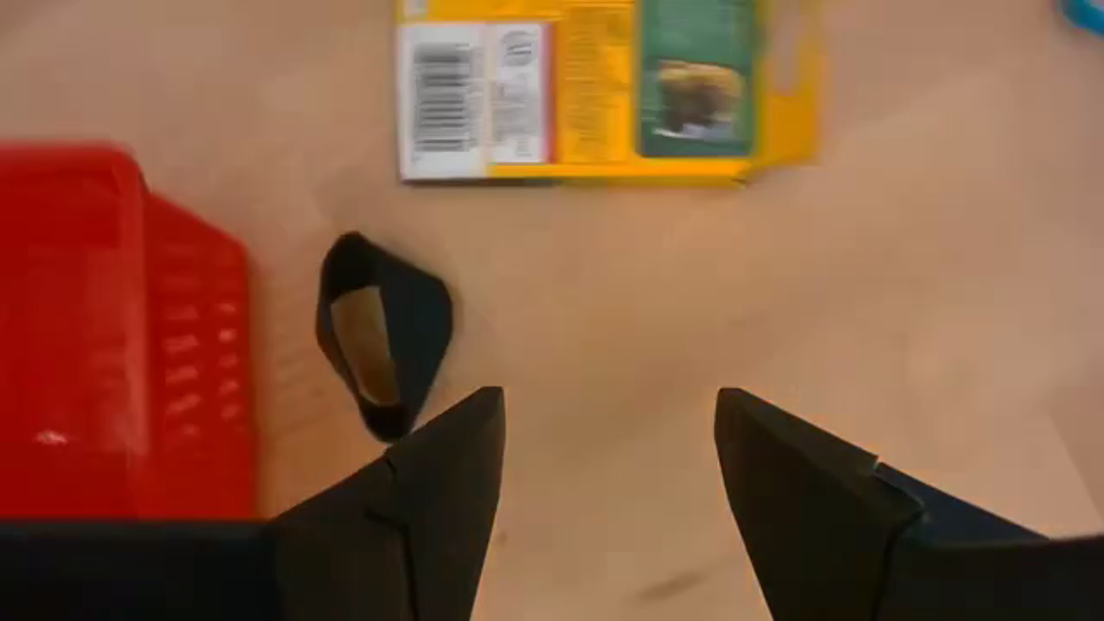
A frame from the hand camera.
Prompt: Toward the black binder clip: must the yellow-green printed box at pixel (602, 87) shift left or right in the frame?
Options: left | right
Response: left

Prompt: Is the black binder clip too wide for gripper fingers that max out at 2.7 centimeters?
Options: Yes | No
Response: Yes

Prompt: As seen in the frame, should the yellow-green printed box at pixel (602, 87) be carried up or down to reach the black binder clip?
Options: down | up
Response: down

